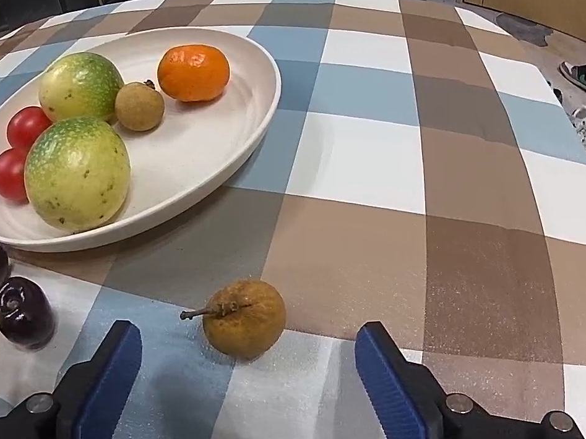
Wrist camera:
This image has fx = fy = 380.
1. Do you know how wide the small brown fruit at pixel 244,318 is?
Maybe 2.7 centimetres.
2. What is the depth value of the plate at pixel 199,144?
Estimated at 19.7 centimetres.
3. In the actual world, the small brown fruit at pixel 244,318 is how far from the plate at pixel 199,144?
Roughly 11.3 centimetres in a straight line.
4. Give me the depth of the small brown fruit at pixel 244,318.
About 11.4 centimetres from the camera.
